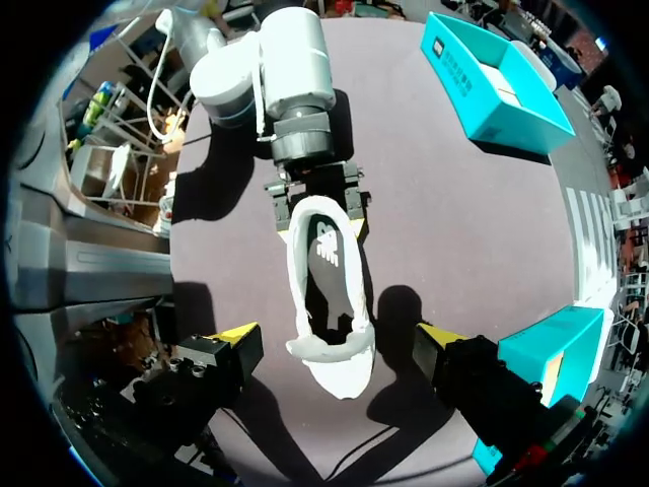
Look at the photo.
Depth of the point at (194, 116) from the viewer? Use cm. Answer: 37.7
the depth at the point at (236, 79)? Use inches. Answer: 7.7
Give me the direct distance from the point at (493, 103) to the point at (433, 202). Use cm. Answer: 22.5
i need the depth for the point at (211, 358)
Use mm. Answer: 63
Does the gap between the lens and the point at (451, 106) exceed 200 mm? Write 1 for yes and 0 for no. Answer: 1
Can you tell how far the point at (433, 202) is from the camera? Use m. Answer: 0.335
